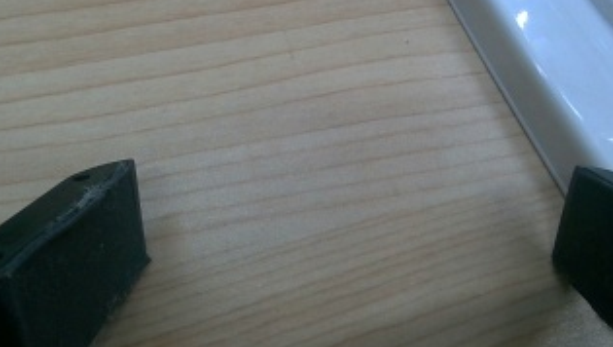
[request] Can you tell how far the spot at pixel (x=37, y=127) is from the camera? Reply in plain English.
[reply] Seen from the camera, the spot at pixel (x=37, y=127) lies at a depth of 11.1 centimetres.
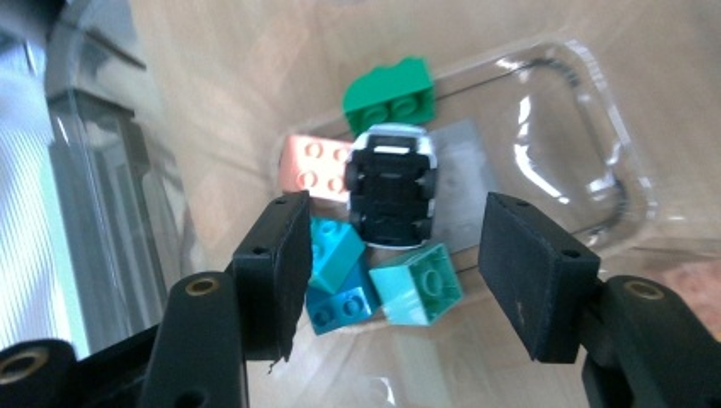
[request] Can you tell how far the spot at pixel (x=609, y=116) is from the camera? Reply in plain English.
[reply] Seen from the camera, the spot at pixel (x=609, y=116) lies at a depth of 20.5 centimetres.
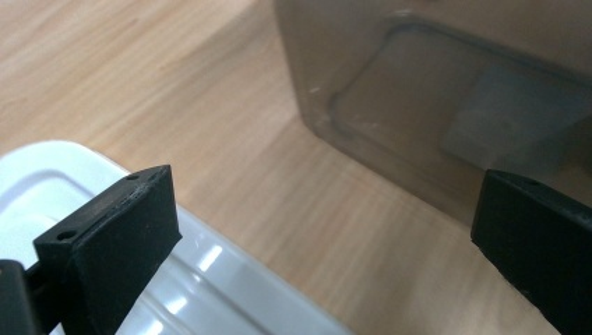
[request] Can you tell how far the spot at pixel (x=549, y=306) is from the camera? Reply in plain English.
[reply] Seen from the camera, the spot at pixel (x=549, y=306) lies at a depth of 6.5 centimetres.
